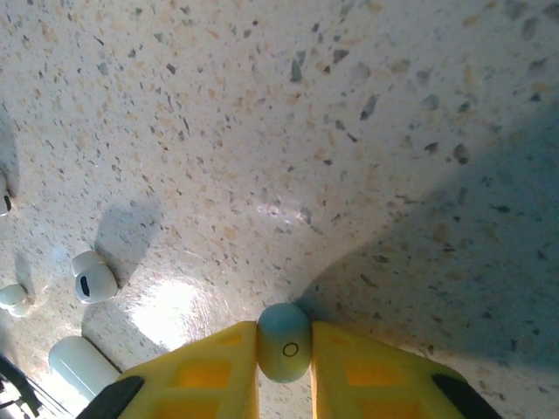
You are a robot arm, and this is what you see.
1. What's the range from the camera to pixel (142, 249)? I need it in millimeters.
127 mm.
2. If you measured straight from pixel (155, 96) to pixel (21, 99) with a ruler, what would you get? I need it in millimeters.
76 mm.
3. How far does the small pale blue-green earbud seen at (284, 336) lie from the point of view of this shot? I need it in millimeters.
86 mm.
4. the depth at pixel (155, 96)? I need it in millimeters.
90 mm.
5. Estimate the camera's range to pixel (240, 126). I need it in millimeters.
80 mm.
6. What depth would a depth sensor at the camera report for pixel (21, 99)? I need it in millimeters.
127 mm.
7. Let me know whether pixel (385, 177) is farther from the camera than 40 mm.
Yes.
